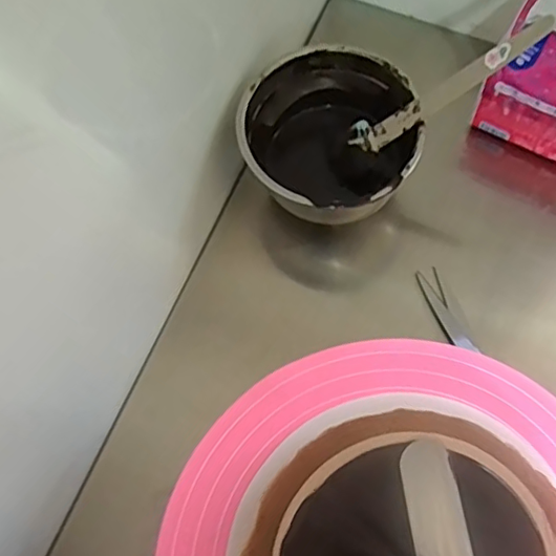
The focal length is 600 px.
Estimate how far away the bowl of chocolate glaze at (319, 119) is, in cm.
53.9
